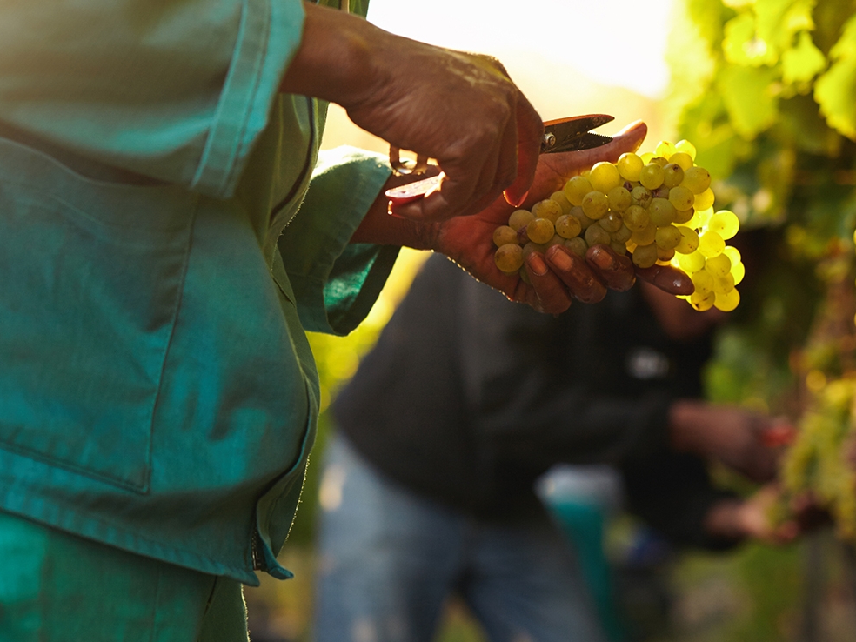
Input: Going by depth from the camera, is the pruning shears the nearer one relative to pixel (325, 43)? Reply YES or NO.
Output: NO
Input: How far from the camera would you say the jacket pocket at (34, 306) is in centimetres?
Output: ~79.8 cm
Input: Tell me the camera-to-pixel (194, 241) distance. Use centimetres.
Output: ~84.2 cm
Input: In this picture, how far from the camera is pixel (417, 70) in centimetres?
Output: ~77.4 cm
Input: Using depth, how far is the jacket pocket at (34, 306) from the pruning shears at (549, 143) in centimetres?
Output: ~34.6 cm
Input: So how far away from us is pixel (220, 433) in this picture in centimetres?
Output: ~85.1 cm
